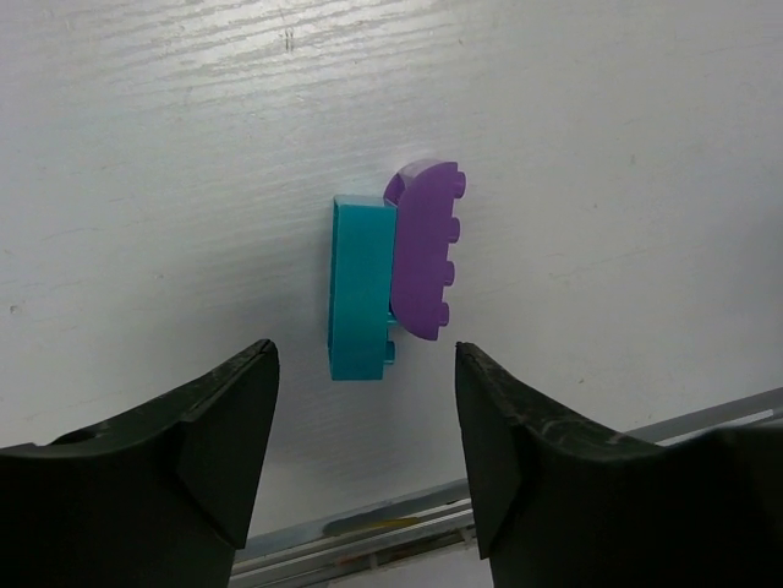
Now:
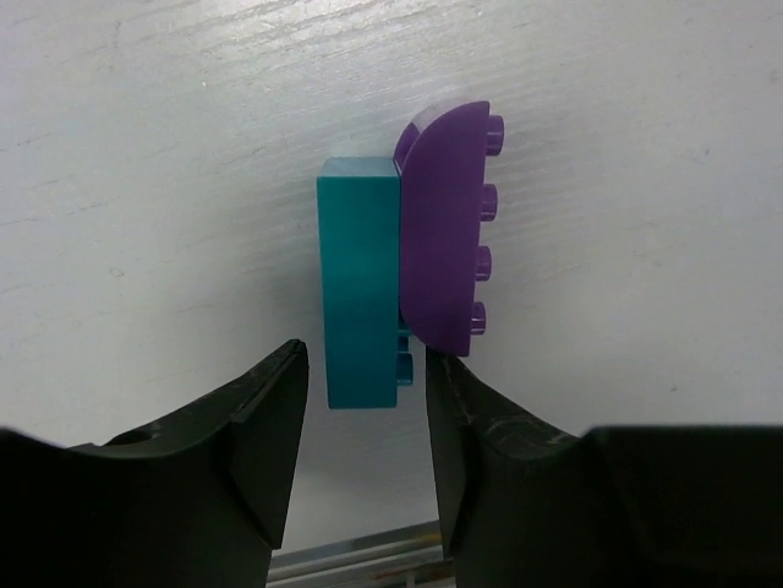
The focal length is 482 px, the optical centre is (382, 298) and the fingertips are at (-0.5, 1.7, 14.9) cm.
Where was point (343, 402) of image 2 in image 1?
[343, 375]
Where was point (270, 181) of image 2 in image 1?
[289, 209]
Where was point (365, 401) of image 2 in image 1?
[359, 374]
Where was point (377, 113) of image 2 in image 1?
[373, 164]
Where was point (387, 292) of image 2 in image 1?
[381, 292]
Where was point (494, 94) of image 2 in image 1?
[455, 157]
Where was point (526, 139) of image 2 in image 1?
[475, 189]
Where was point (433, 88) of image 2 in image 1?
[413, 150]
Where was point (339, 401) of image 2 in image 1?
[340, 374]
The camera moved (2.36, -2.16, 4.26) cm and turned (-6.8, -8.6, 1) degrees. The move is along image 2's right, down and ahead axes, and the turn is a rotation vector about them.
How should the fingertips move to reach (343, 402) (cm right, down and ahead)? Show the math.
Match in image 1: (343, 375)
Lens distortion: small
Without the rotation = (343, 375) rotated by (6.8, 8.6, -1) degrees = (416, 317)
Parallax in y = 317 − 402 = -85 px
Pixels from centre = 317 − 298 = 19 px
Depth = (focal length × move down − pixels from centre × move ahead) / parallax = (482 × (-2.16) − 19 × 4.26) / (-85) = (-1041.12 − 80.94) / (-85) = -1122.06 / (-85) = 13.2 cm
Right of the camera = (x − centre x) × depth / focal length = (343 − 382) × 13.2 / 482 = -1.1 cm
Down from the camera = (y − centre y) × depth / focal length = (402 − 298) × 13.2 / 482 = 2.8 cm
From the fingertips = (right, down, depth) − fingertips = (-1.1, 2.8, 13.2) − (-0.5, 1.7, 14.9) = (-0.6, 1.1, -1.7) cm
If I closed now, would that point be between the fingertips? yes
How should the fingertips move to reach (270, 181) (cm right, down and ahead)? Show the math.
Match in image 1: (289, 209)
Lens distortion: small
Without the rotation = (289, 209) rotated by (6.8, 8.6, -1) degrees = (359, 151)
Parallax in x = 359 − 270 = 89 px
Pixels from centre = 359 − 382 = -23 px
Depth = (focal length × move right − pixels from centre × move ahead) / parallax = (482 × 2.36 − (-23) × 4.26) / 89 = (1137.52 − (-97.98)) / 89 = 1235.5 / 89 = 13.9 cm
Right of the camera = (x − centre x) × depth / focal length = (270 − 382) × 13.9 / 482 = -3.2 cm
Down from the camera = (y − centre y) × depth / focal length = (181 − 298) × 13.9 / 482 = -3.4 cm
From the fingertips = (right, down, depth) − fingertips = (-3.2, -3.4, 13.9) − (-0.5, 1.7, 14.9) = (-2.7, -5.1, -1.0) cm
If I closed now, would that point be between the fingertips? no
